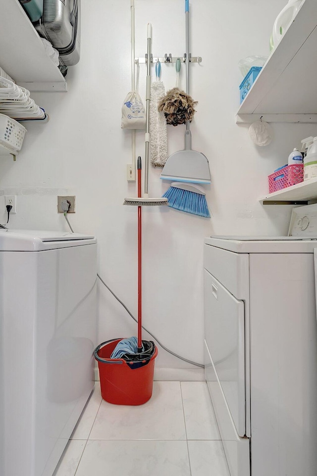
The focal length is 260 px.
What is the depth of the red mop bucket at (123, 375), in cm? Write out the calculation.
Edge pixels: (121, 338), (121, 405)
True size ≈ 31.2 cm
Apparent size = 405 − 338 = 67 px
Distance from the camera = focal length × true size / apparent size = 260 × 31.2 / 67 = 121.1 cm
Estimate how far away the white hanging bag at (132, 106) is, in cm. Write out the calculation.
Edge pixels: (135, 88), (135, 130)
True size ≈ 21.8 cm
Apparent size = 130 − 88 = 42 px
Distance from the camera = focal length × true size / apparent size = 260 × 21.8 / 42 = 135.0 cm
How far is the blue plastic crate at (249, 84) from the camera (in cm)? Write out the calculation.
Edge pixels: (260, 66), (240, 103)
True size ≈ 20.7 cm
Apparent size = √((260 − 240)² + (103 − 66)²) = 42 px
Distance from the camera = focal length × true size / apparent size = 260 × 20.7 / 42 = 128.1 cm
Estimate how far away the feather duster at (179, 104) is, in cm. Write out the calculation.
Edge pixels: (162, 97), (191, 120)
True size ≈ 19.2 cm
Apparent size = √((191 − 162)² + (120 − 97)²) = 37 px
Distance from the camera = focal length × true size / apparent size = 260 × 19.2 / 37 = 134.9 cm
